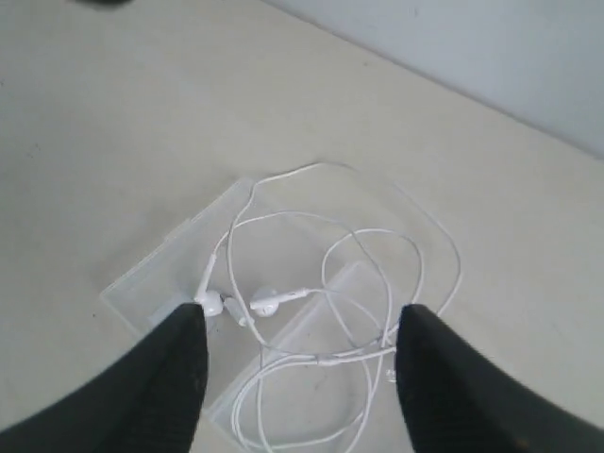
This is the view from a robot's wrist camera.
Prompt: Can you estimate how far the point at (x=76, y=142) is from the case located at (x=161, y=274)? (Unit: millimetres) Digits only.
Response: 140

Prompt: Given the point at (x=61, y=361) and the point at (x=76, y=142), return the one farther from the camera.
Response: point at (x=76, y=142)

Prompt: Estimate the real-world distance between the point at (x=284, y=213) and the point at (x=61, y=361). (Unit: millimetres) Digits only.
Response: 153

Prompt: The case located at (x=161, y=274) — depth? (Unit: millimetres) Digits only.
Response: 284

Prompt: I want to know how far the point at (x=284, y=213) is from the camera. (Unit: millimetres) Digits only.
Response: 304

Prompt: How far away from the viewer does the point at (x=529, y=24) sit? (Unit: millimetres) Digits only.
Response: 289

Prompt: how far is the point at (x=25, y=214) from the point at (x=385, y=411) in real life
(Unit: millimetres) Digits only.
Response: 261

